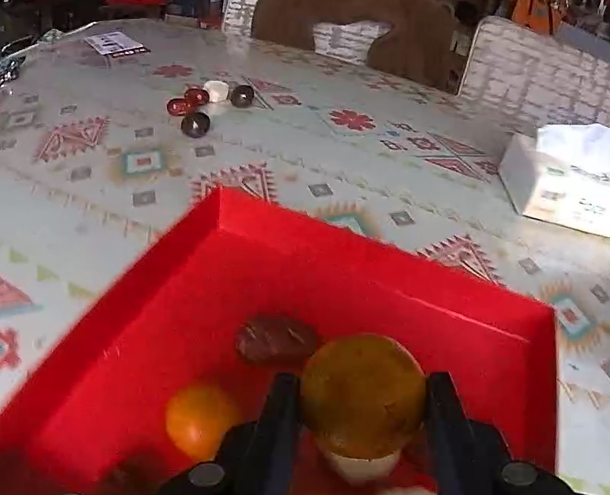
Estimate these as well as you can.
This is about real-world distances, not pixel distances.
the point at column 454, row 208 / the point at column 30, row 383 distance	353 millimeters
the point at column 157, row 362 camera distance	232 millimeters
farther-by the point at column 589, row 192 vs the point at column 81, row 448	194 millimeters
